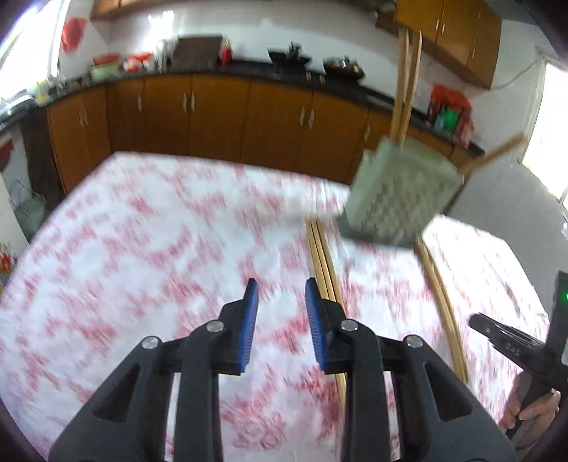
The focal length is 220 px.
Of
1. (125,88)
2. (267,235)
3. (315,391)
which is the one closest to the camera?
(315,391)

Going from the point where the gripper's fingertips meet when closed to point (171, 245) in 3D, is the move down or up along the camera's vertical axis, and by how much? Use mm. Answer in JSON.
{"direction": "up", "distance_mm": 21}

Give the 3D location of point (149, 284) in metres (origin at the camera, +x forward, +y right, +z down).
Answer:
(0.175, -0.125, 0.049)

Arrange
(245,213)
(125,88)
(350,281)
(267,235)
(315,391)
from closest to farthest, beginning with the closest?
1. (315,391)
2. (350,281)
3. (267,235)
4. (245,213)
5. (125,88)

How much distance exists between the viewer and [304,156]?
1384 millimetres

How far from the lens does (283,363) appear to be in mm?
154

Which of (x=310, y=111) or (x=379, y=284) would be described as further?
(x=310, y=111)

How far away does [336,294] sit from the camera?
211mm

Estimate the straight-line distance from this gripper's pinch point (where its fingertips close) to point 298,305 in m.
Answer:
0.077

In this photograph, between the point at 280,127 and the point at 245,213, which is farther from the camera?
the point at 280,127

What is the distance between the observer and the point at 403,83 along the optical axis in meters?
0.133

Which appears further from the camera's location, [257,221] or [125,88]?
[125,88]

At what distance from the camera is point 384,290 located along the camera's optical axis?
232mm

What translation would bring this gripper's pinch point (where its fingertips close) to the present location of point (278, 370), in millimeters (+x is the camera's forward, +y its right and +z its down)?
(18, -3, 75)

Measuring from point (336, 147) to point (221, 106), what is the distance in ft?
2.576

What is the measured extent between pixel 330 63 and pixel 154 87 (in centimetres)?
118.9

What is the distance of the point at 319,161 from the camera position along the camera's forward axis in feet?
4.603

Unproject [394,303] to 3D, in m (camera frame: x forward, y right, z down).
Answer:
(0.219, 0.128, 0.082)

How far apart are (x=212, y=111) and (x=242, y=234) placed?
125.2 cm

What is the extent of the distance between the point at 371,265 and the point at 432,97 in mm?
2110

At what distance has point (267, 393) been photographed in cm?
13.2

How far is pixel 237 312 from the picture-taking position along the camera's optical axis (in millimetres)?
89

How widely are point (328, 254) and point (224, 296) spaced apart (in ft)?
0.417

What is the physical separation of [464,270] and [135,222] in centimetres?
53.2

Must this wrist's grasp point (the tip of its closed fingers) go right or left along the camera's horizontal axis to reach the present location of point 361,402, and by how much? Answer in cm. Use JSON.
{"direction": "right", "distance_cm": 2.2}

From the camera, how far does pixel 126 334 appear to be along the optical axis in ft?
0.436

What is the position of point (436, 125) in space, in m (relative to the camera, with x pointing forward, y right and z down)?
(1.369, 1.331, -0.920)
